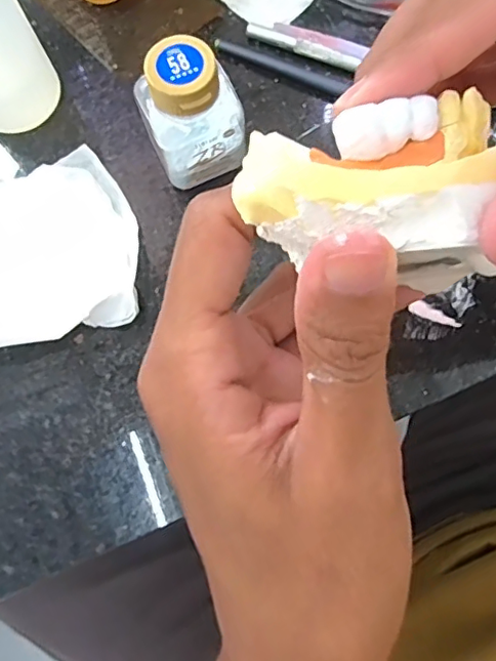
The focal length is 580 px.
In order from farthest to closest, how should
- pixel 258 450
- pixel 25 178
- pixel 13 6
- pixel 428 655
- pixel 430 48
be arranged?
1. pixel 428 655
2. pixel 25 178
3. pixel 13 6
4. pixel 258 450
5. pixel 430 48

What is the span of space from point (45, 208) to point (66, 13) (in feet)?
0.396

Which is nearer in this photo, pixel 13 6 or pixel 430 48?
pixel 430 48

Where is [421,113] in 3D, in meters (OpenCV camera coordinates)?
(0.039, -0.049, 0.122)

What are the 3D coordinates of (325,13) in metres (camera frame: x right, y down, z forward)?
(0.044, -0.179, 0.302)

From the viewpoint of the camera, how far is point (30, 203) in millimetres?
281

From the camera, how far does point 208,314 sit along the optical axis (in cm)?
14.1

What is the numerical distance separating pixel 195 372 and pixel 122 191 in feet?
0.563

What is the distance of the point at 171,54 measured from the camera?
0.220m

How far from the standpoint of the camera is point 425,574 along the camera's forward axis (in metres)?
0.389

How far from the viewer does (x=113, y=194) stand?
28.1 cm

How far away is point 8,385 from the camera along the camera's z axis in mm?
271

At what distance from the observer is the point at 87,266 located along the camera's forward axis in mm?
272

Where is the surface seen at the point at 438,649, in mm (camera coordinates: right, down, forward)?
(105, 170, 346)

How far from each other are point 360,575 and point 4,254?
0.216 meters

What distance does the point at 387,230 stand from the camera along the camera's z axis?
11.8 cm

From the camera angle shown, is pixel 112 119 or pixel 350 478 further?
pixel 112 119

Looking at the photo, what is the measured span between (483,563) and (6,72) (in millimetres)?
391

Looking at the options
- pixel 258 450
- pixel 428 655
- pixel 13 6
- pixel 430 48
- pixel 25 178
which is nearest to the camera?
pixel 430 48

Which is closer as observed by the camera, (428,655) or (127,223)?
(127,223)

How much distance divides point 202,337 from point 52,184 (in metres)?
0.184

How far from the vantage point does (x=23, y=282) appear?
0.877 feet

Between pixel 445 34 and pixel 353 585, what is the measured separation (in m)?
0.120
